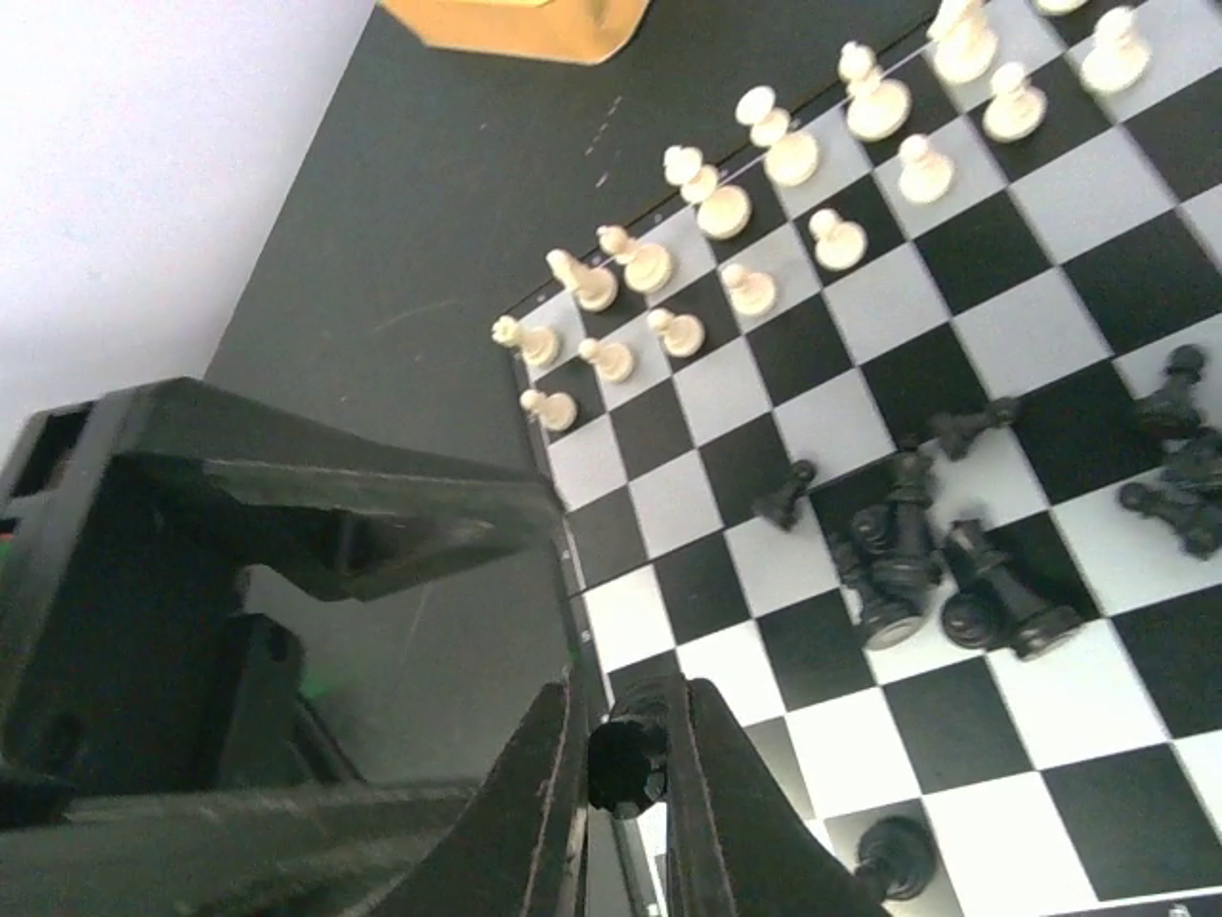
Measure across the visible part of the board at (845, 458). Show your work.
Real size ≈ 21.2 cm
Opposite edges: (539, 458), (1159, 458)
Size in the image = 1159 − 539 = 620 px
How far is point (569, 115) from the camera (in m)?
0.37
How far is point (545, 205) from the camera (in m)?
0.37
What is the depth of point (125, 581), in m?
0.13
